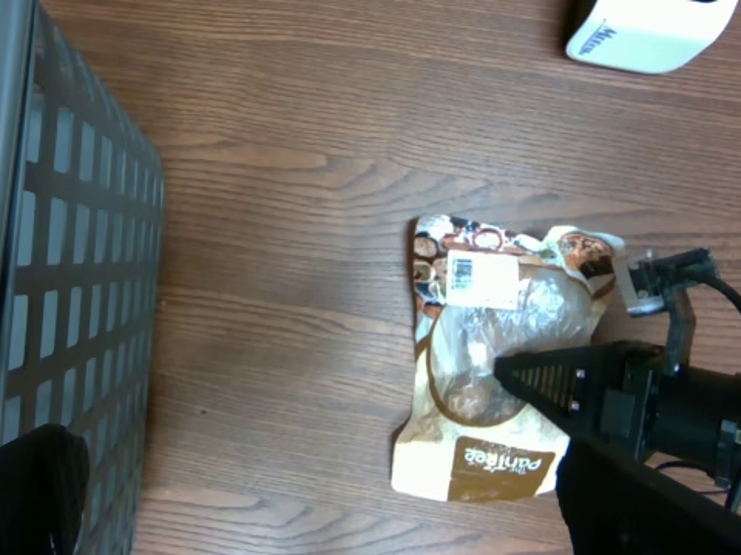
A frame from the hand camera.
Operator: does the gripper need to shift right to line up with the packet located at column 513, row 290
Robot: yes
Operator: Report the depth value at the packet. Measure in mm. Digits only.
Robot: 384
